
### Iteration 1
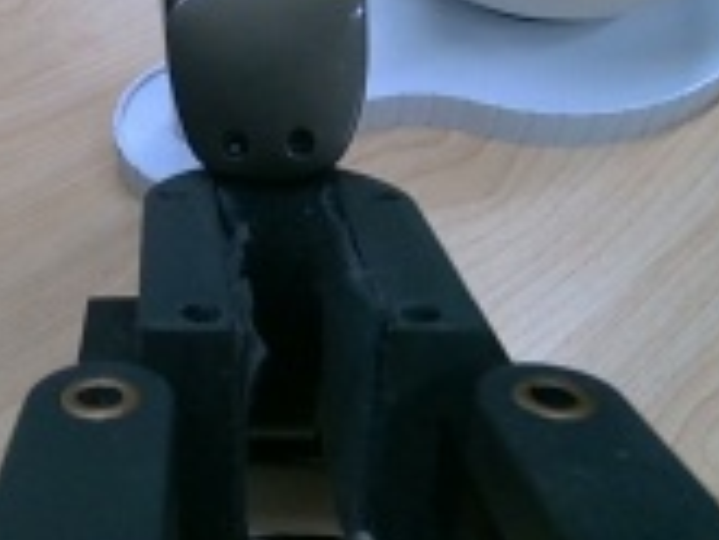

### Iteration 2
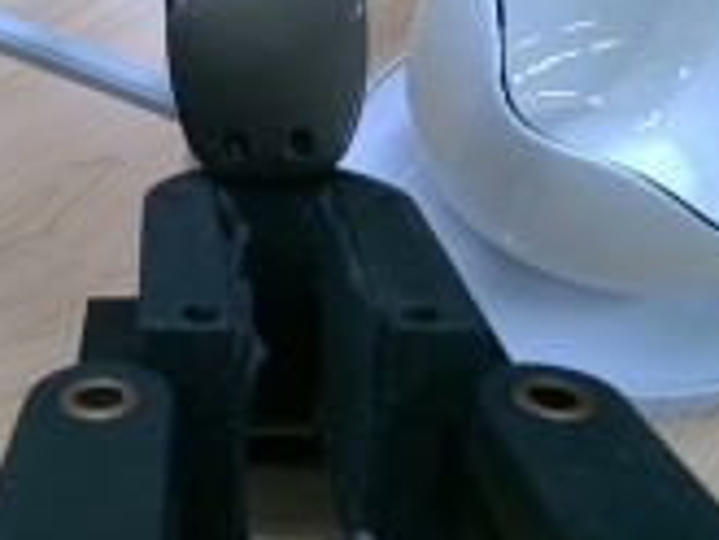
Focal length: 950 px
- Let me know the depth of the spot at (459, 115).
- About 27.3 cm
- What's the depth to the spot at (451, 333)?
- About 8.3 cm
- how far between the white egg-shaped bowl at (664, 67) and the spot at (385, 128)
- About 9.6 cm
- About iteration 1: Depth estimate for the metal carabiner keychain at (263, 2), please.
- About 10.8 cm
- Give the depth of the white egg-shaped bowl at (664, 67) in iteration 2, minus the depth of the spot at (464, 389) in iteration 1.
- 25.9 cm
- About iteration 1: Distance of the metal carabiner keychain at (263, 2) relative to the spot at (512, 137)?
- About 22.2 cm
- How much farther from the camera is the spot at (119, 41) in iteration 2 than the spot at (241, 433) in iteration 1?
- 29.8 cm
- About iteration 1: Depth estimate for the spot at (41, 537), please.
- About 5.9 cm
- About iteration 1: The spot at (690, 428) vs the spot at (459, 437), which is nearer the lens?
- The spot at (459, 437)
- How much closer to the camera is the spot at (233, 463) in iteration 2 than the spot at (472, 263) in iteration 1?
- 21.1 cm
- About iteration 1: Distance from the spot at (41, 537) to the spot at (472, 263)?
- About 24.2 cm
